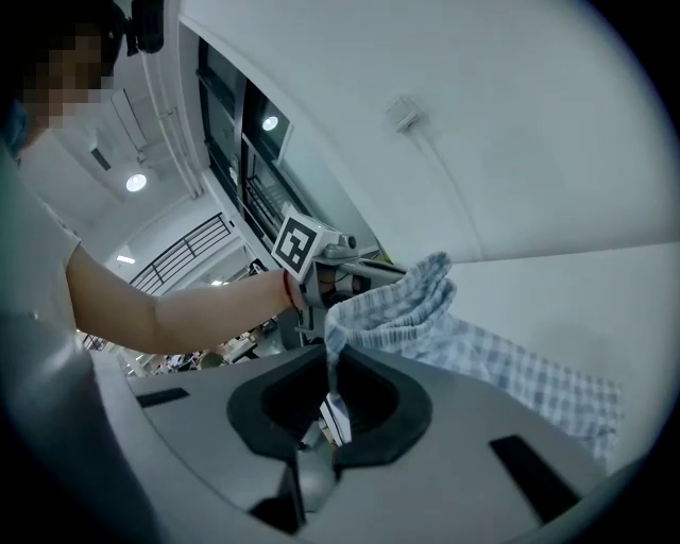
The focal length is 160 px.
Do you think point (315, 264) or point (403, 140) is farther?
point (403, 140)

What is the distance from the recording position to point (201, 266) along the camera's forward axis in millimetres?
3577

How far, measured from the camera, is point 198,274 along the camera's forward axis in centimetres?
351.4

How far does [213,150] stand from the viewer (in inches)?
95.97

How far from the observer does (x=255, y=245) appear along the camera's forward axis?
3599 millimetres

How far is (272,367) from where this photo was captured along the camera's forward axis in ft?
0.232

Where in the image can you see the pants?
(426,307)

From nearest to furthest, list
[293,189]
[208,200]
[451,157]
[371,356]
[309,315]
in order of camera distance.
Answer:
1. [371,356]
2. [309,315]
3. [451,157]
4. [293,189]
5. [208,200]

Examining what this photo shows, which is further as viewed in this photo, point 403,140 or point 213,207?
point 213,207

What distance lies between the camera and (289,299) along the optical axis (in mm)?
231

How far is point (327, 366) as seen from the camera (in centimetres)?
9.6

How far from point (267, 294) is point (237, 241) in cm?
462.2

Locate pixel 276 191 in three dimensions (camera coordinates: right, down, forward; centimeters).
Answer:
(-73.9, -93.4, 182.3)

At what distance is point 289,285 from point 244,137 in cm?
207.1

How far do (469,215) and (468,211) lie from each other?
1.1 centimetres

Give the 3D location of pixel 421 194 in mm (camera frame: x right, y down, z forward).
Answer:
(282, -239, 471)

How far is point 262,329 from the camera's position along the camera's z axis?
344.0 cm

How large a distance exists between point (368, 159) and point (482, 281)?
0.536 m
